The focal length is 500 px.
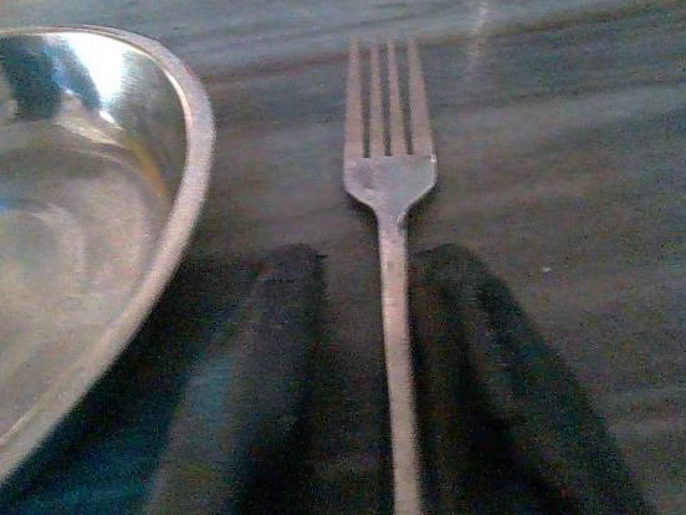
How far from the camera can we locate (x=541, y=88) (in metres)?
0.133

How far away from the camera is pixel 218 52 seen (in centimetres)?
17.2

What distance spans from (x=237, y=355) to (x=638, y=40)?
147 mm

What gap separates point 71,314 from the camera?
105 millimetres

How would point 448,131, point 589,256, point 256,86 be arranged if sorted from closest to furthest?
point 589,256
point 448,131
point 256,86

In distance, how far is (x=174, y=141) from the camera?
11.4cm

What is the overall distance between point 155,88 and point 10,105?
0.194 ft

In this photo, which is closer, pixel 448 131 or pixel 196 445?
pixel 196 445

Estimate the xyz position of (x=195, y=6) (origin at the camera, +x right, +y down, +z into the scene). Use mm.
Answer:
(-61, -103, 201)

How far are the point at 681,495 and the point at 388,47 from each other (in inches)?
5.34

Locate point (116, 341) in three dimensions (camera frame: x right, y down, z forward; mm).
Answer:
(-29, 11, 63)

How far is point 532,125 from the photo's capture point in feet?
0.409

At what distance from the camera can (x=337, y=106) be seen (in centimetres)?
13.8

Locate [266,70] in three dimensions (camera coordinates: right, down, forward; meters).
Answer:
(-0.025, -0.060, 0.158)

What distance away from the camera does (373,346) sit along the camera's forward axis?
0.290 feet

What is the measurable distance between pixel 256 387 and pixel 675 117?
0.389 feet

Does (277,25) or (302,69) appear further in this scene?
(277,25)

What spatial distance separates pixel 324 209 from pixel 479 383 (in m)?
0.057

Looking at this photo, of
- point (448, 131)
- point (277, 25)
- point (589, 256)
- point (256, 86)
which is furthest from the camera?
point (277, 25)

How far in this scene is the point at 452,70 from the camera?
0.143 metres

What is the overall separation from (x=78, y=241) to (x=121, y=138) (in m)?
0.032

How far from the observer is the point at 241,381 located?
0.064m
